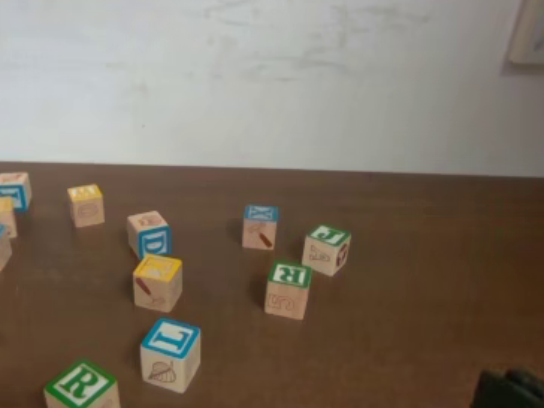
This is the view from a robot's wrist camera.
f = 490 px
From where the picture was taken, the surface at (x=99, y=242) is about 454 mm away.
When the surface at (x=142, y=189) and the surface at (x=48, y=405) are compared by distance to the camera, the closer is the surface at (x=48, y=405).
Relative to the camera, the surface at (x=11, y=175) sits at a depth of 502 mm.
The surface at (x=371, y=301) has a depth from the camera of 414 mm.
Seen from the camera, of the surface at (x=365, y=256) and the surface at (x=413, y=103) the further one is the surface at (x=413, y=103).
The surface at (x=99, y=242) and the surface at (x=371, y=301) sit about 255 mm from each other.
